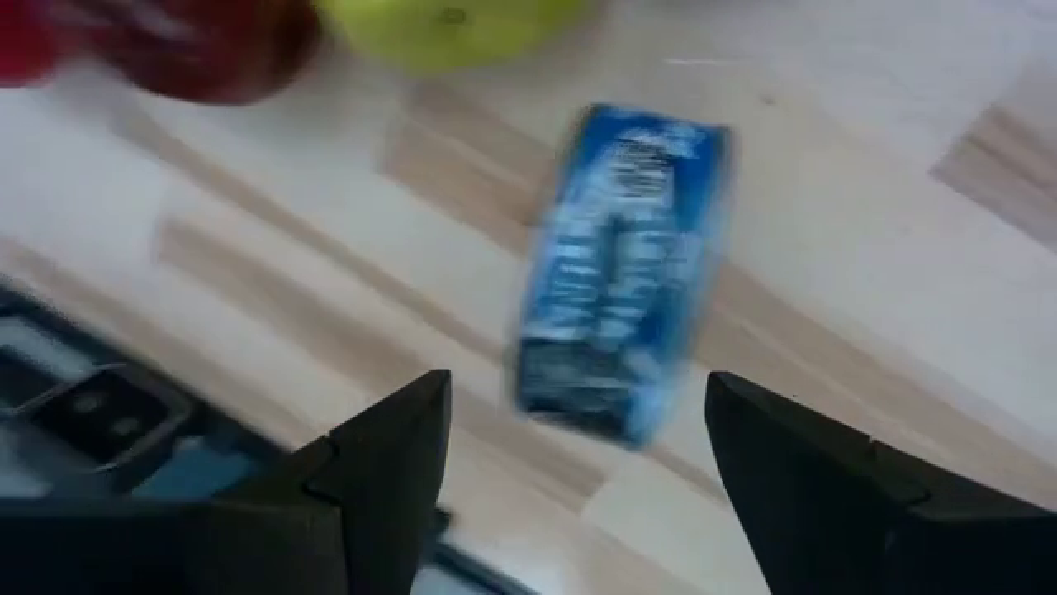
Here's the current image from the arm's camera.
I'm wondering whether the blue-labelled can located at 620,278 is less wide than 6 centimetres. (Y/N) Y
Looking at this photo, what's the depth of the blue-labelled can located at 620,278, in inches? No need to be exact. 4 inches, roughly.
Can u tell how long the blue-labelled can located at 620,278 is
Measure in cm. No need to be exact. Best guess, 7 centimetres.
